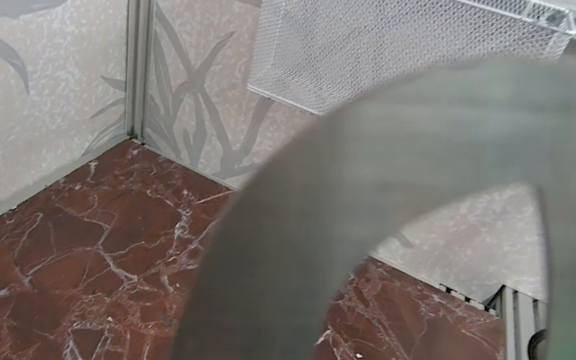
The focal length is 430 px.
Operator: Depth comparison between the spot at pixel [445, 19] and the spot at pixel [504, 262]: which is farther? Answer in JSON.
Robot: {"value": "spot at pixel [504, 262]"}
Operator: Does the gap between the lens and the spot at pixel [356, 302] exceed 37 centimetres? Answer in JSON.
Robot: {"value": true}
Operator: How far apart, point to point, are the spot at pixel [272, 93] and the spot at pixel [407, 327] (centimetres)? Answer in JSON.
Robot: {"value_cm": 36.9}
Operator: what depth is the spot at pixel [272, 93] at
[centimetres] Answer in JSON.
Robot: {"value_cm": 66.7}
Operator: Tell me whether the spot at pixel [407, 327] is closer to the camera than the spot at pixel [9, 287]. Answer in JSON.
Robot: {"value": false}
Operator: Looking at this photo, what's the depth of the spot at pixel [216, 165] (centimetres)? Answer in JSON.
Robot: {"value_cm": 87.0}
